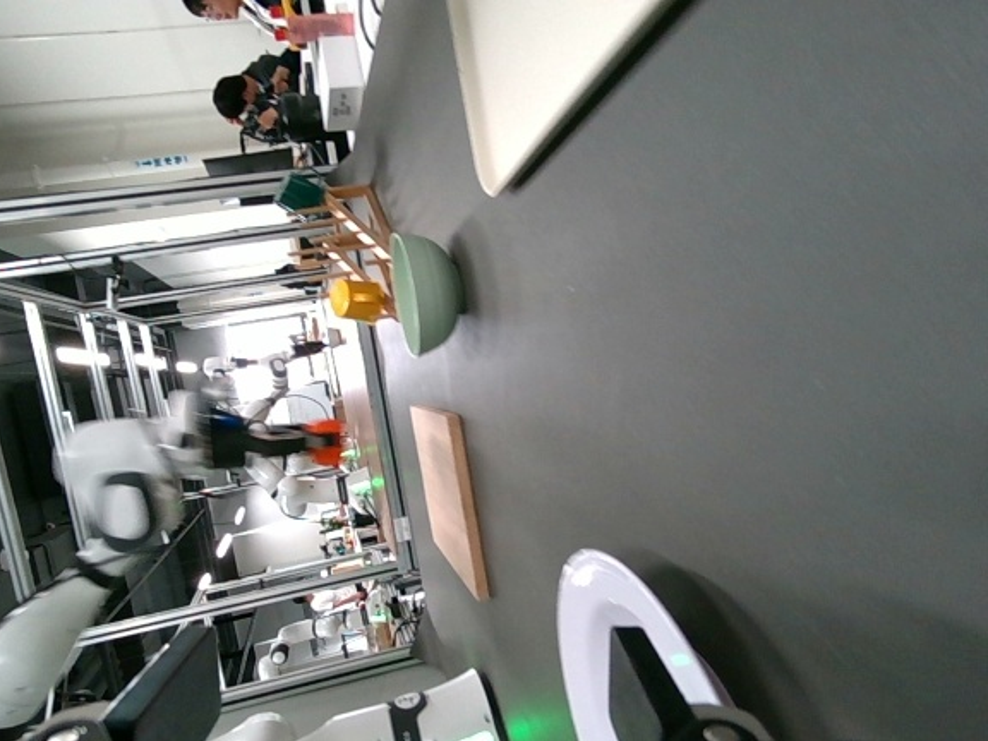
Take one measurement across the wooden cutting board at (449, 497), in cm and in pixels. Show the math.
Actual size ~ 24.5 cm
Opposite edges: (435, 410), (463, 583)
Size in pixels = sqrt((463 - 435)**2 + (583 - 410)**2) = 175 px
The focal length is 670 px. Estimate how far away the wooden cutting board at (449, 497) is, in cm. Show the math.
Distance from the camera = focal length * actual size / size in pixels = 670 * 24.5 / 175 = 93.8 cm
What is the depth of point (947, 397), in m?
0.180
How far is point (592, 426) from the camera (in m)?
0.424
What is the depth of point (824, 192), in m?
0.208
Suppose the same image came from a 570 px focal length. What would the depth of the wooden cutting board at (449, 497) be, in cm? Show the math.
Distance from the camera = focal length * actual size / size in pixels = 570 * 24.5 / 175 = 79.8 cm
